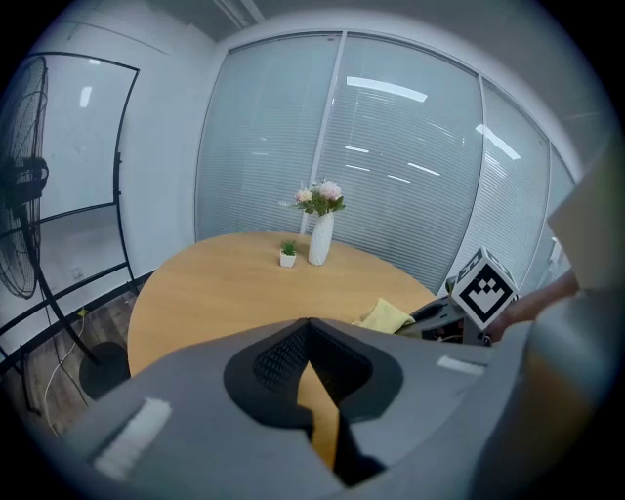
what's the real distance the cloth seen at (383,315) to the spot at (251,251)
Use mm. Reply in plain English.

Straight-line distance, the cloth seen at (383,315) to the spot at (251,251): 481 millimetres.

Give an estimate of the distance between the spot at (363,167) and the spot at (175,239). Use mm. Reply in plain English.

The 3D distance between the spot at (363,167) and the spot at (175,239) comes to 1678 millimetres.

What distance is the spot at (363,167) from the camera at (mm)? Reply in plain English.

In camera coordinates, the spot at (363,167) has a depth of 792 millimetres.

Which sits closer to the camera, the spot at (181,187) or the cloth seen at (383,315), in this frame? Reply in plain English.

Between the cloth seen at (383,315) and the spot at (181,187), the nearer to the camera turns out to be the cloth seen at (383,315).

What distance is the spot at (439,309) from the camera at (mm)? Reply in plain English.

The range from the camera to the spot at (439,309) is 184 millimetres.

